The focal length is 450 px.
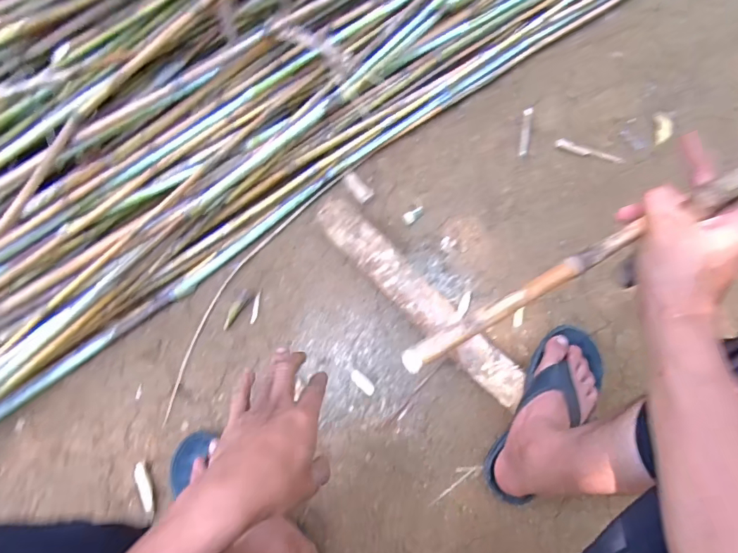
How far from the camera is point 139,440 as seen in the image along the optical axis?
2.382 feet

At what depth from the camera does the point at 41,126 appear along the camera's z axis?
0.729 m

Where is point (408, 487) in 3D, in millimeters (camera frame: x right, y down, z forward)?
(61, 332, 707)

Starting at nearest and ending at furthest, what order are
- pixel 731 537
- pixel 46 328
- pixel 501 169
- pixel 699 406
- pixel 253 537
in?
pixel 731 537 < pixel 699 406 < pixel 253 537 < pixel 46 328 < pixel 501 169

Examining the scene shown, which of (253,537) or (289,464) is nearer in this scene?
(289,464)

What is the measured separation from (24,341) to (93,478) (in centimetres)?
24.3

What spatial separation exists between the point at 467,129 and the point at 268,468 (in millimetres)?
772

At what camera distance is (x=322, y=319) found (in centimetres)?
78.8

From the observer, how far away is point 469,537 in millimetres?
683

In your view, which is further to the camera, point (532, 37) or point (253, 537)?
point (532, 37)

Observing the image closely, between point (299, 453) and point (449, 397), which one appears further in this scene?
point (449, 397)

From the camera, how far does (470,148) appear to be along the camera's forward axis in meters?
0.888

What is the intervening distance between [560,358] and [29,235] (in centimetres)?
85.2

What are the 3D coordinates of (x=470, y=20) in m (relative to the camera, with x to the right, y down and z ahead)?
(0.209, -0.525, 0.925)

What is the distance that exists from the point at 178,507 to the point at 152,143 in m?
0.673

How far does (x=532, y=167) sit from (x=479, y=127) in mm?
131

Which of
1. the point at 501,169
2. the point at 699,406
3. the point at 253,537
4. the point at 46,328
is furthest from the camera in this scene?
the point at 501,169

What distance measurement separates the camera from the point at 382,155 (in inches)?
35.22

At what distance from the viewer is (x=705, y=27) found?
102.1cm

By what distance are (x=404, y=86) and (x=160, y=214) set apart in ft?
1.671

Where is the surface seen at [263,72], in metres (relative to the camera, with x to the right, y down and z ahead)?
(-0.193, -0.374, 0.827)

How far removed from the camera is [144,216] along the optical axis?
2.536 feet

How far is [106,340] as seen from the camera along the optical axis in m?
0.761
